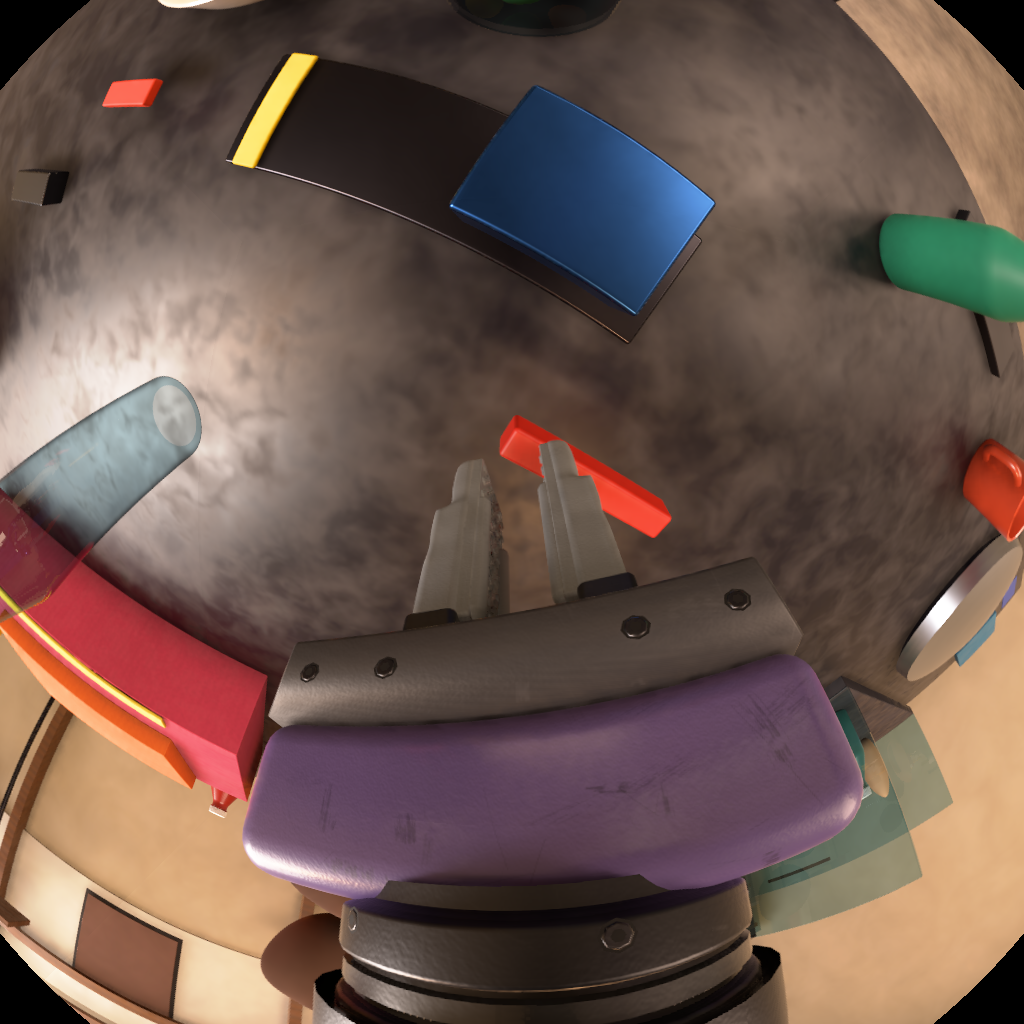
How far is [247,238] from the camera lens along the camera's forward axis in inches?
6.45

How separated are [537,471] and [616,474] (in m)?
0.041

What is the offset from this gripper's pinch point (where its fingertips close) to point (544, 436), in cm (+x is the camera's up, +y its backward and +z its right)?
(2.1, -1.6, 1.1)

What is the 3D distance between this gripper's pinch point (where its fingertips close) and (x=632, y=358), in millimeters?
121

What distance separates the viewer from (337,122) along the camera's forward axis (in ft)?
0.419

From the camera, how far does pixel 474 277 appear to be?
7.49 inches

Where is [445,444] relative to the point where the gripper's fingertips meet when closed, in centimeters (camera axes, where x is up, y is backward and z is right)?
(3.1, -9.4, -4.5)

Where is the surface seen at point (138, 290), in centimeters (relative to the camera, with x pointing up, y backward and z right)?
(16.1, -16.6, -27.2)

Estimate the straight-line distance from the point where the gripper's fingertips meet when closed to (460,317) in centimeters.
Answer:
11.3

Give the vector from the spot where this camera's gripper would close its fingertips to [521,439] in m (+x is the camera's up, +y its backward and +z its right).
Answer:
(0.018, -0.009, 0.001)

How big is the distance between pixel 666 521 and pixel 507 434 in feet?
0.288

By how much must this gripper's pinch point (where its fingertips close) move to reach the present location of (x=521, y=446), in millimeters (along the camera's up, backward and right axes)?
(16, -11, 1)

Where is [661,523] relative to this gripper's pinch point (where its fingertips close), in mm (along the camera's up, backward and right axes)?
(-17, -33, 70)

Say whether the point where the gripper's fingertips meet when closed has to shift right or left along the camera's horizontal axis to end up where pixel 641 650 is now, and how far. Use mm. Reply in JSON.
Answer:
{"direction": "right", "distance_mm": 16}

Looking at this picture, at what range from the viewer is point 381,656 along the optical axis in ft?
0.220

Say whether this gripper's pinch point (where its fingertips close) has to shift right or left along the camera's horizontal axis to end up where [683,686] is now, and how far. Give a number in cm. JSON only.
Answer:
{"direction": "right", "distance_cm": 2.1}

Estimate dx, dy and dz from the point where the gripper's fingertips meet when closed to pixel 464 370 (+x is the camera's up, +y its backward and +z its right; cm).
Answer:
(7.0, -6.8, -3.0)

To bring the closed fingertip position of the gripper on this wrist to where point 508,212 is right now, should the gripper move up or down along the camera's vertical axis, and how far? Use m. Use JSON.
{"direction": "up", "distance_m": 0.091}

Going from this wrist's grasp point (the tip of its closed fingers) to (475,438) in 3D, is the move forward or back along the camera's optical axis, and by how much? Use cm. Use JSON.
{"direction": "forward", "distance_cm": 9.2}
